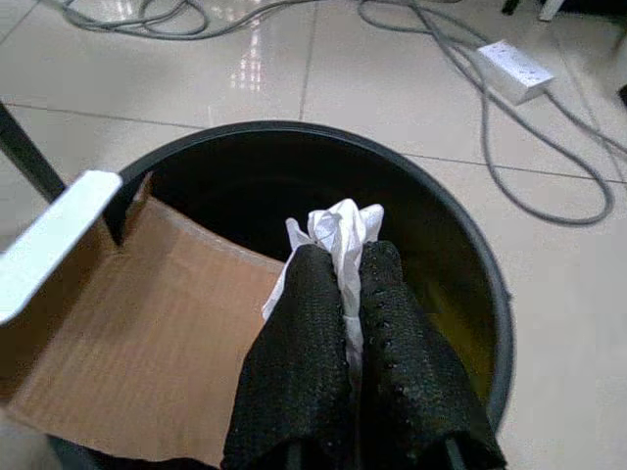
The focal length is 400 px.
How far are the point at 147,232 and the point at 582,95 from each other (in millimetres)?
909

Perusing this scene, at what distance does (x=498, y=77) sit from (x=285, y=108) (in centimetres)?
43.4

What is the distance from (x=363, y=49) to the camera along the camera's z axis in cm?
82.9

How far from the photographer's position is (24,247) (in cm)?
15.7

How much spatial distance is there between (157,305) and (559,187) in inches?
26.67

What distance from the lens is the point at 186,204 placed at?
30.1 cm

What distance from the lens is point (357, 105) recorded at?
29.02 inches

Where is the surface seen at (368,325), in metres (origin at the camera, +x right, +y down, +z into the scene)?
(0.009, 0.016, 0.067)

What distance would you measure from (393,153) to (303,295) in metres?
0.23

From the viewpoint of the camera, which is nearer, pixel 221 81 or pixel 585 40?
pixel 221 81

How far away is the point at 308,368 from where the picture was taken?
5.7 centimetres

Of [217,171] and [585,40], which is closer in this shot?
[217,171]

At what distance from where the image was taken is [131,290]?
9.12 inches

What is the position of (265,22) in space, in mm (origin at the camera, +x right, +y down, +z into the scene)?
(-105, -455, 853)

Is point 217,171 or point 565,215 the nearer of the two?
point 217,171

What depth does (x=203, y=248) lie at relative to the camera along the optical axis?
0.919 ft

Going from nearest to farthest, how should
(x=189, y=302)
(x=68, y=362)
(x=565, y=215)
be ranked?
1. (x=68, y=362)
2. (x=189, y=302)
3. (x=565, y=215)

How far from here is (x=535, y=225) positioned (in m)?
0.62

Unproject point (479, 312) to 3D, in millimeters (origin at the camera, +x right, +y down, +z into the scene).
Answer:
(101, 49, 242)

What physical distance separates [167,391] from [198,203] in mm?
146

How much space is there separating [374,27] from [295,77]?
257 mm

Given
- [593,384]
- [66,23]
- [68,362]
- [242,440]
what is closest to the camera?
[242,440]

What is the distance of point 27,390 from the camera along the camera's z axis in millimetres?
168
